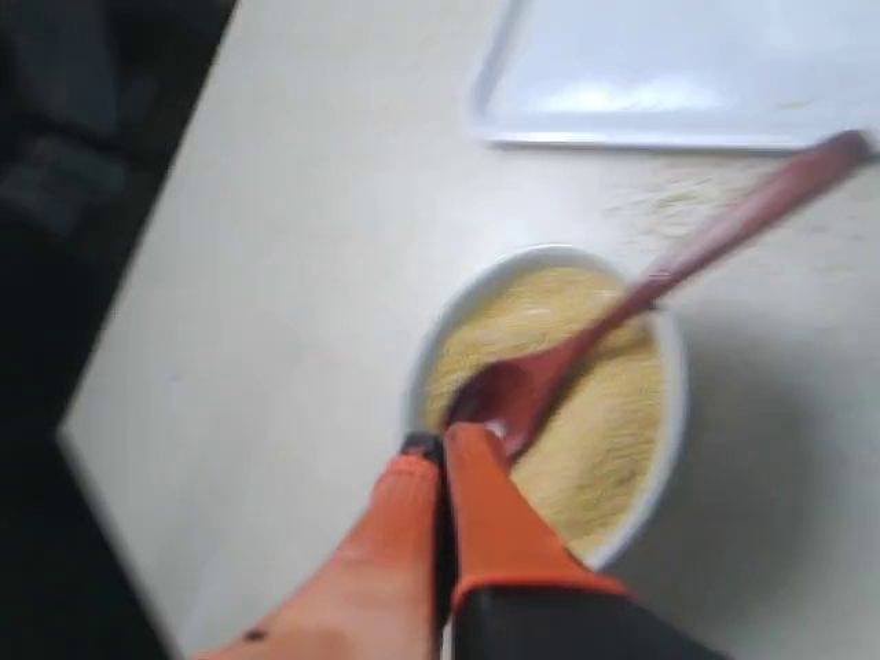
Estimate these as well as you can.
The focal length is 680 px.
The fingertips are 16.5cm off the table.
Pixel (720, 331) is 0.0cm above the table.
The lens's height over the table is 25.5cm.
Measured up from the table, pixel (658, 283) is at 6.0cm.
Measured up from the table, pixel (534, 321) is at 4.5cm.
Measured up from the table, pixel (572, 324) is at 4.6cm.
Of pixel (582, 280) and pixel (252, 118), pixel (252, 118) is lower.
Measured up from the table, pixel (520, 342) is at 4.4cm.
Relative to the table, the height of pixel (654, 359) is 4.8cm.
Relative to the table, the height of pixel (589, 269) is 4.8cm.
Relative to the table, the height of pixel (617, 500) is 4.8cm.
